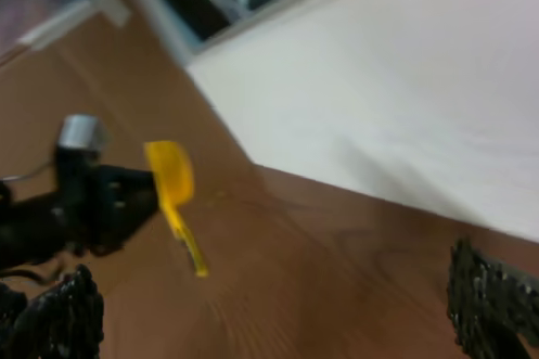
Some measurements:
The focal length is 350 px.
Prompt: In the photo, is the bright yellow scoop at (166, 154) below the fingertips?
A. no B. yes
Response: A

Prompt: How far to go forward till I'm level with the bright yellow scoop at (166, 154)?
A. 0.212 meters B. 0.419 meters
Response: A

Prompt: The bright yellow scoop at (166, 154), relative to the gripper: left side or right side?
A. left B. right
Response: A

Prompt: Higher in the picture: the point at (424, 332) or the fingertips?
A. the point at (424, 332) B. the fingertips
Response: B

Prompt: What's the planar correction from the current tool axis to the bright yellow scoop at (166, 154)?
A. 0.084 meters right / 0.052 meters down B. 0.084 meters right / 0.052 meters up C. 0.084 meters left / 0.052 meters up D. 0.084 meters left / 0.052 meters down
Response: D

